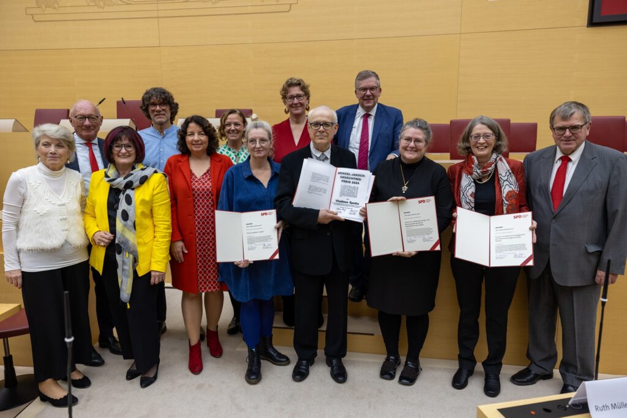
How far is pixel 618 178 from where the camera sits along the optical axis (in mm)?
2014

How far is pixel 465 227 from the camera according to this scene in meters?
2.09

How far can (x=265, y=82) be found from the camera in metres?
5.95

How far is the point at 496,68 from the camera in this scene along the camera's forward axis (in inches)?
210

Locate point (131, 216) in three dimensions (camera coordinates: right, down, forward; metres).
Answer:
(-1.04, 0.04, 2.23)

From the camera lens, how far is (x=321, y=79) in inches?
229

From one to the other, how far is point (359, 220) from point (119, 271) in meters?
1.43

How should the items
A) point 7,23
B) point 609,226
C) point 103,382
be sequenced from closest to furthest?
point 609,226, point 103,382, point 7,23

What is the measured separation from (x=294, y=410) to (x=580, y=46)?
18.5ft

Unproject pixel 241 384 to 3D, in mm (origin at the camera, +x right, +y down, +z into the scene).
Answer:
(-446, 1087, 2416)

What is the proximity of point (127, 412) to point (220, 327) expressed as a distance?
1.08m

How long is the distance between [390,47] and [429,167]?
3.96 metres

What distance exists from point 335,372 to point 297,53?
476 centimetres

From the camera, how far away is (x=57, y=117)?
497 cm

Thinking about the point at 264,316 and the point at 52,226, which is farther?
the point at 264,316

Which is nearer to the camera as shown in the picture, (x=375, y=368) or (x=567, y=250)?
(x=567, y=250)

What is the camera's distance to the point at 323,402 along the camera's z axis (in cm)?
223

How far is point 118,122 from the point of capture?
4.10 meters

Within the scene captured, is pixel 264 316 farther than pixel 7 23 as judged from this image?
No

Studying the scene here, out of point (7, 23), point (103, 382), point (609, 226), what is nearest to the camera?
point (609, 226)

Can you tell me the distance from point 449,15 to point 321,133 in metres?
4.29

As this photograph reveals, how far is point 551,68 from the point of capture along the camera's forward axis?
5168mm

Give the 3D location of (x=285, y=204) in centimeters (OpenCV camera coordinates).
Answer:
(-16, -3, 221)
